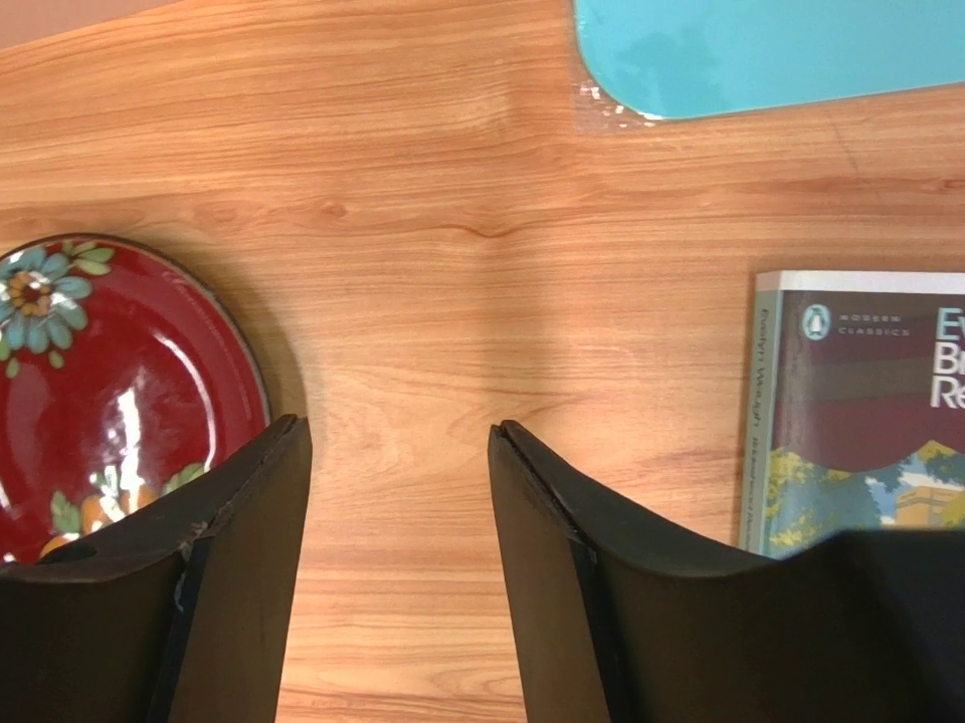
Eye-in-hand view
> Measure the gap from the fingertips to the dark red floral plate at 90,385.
16.7 cm
